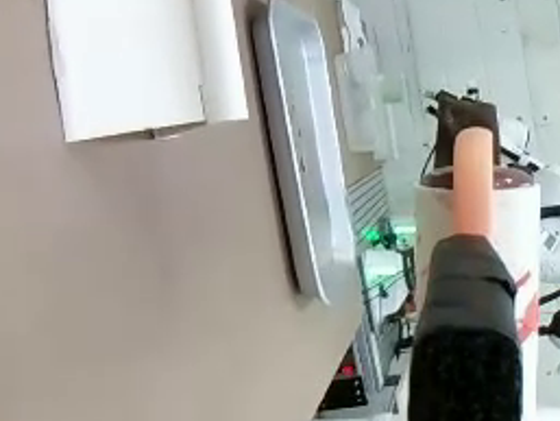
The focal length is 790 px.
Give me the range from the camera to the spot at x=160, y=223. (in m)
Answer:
0.55 m
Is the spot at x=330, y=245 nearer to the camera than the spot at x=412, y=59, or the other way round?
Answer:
the spot at x=330, y=245
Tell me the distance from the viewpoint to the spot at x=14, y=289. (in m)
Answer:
0.37 m
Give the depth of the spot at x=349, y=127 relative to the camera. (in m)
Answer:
2.36 m
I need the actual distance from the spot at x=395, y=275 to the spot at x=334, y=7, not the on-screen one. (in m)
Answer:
0.88 m
